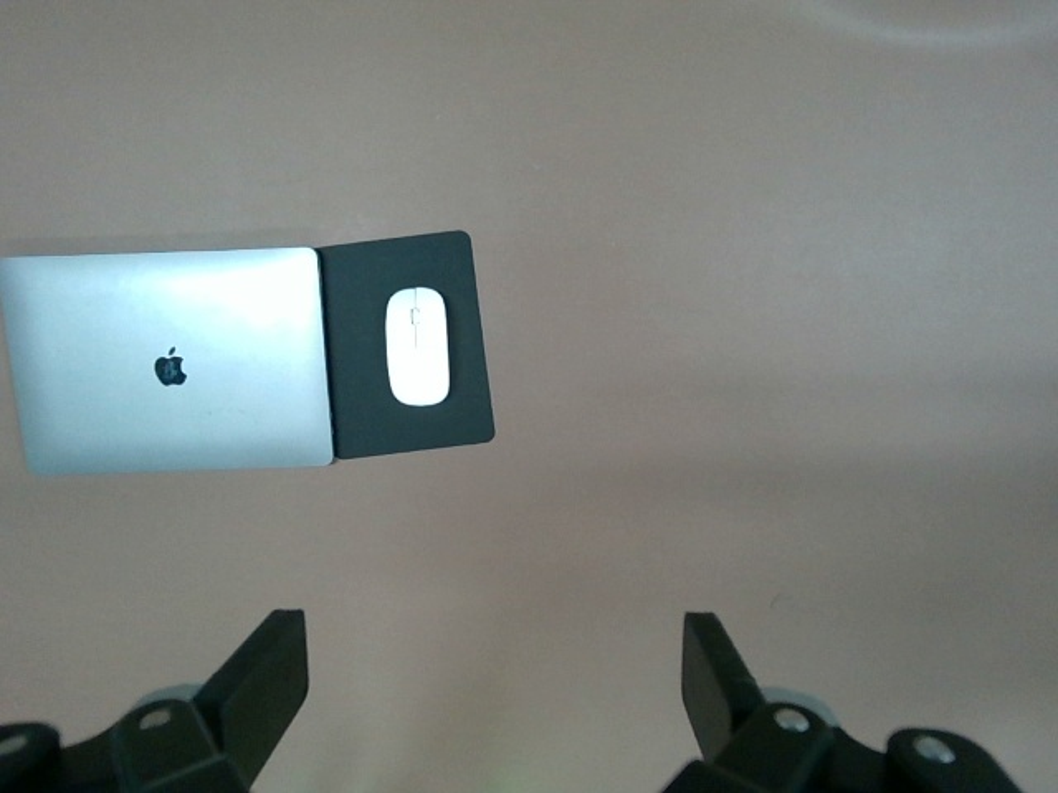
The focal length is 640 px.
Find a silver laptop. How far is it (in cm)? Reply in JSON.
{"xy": [159, 362], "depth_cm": 61.2}
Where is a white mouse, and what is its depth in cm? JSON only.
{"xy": [417, 321], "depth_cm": 61.5}
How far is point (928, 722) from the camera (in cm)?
69.8
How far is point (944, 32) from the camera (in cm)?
60.0
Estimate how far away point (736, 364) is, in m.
0.638
